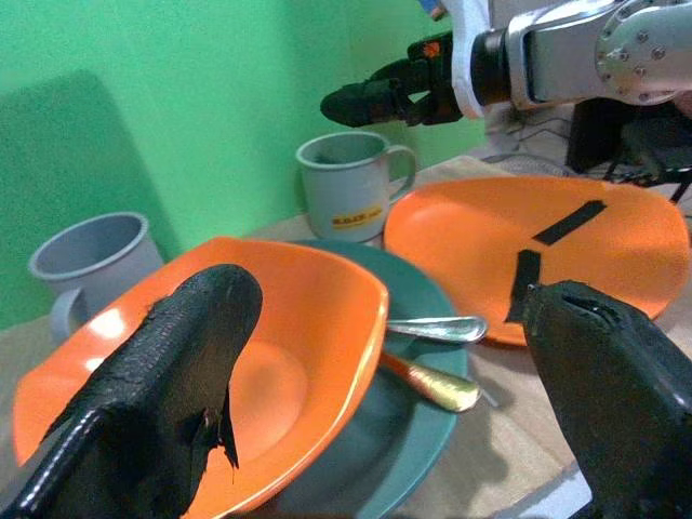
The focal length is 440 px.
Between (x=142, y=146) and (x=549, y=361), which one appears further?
(x=142, y=146)

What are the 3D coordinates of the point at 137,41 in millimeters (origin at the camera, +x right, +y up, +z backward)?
(-162, 167, -333)

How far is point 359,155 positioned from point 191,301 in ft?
1.198

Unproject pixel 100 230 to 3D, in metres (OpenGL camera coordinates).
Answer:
(-0.203, 0.024, -0.356)

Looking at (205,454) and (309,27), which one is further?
(309,27)

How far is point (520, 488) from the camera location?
0.213 m

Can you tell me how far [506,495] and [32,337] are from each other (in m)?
0.374

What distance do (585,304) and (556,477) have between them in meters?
0.174

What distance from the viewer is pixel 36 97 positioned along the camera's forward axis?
31.9 cm

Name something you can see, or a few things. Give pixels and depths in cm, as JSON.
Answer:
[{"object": "spoon", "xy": [431, 328], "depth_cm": 26.0}]

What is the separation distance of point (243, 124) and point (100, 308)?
7.85 inches

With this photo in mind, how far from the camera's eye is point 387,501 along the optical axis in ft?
0.621

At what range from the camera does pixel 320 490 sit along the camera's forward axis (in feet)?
0.701

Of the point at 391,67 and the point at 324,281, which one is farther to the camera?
the point at 391,67

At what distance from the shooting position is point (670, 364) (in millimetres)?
65

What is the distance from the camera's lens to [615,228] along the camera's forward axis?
0.358 meters

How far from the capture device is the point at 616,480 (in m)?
0.072

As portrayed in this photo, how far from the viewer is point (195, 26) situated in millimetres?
346
